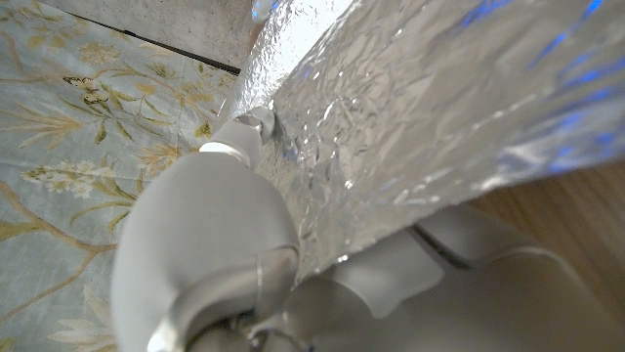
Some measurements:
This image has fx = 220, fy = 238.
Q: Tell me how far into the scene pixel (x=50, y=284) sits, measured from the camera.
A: 29.2 cm
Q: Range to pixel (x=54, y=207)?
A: 33.7 cm
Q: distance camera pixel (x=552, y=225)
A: 13.0 cm
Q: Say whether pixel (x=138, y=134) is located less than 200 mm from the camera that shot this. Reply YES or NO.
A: NO
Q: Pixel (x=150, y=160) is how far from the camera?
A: 46.4 cm
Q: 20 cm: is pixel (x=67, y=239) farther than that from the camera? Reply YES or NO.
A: YES
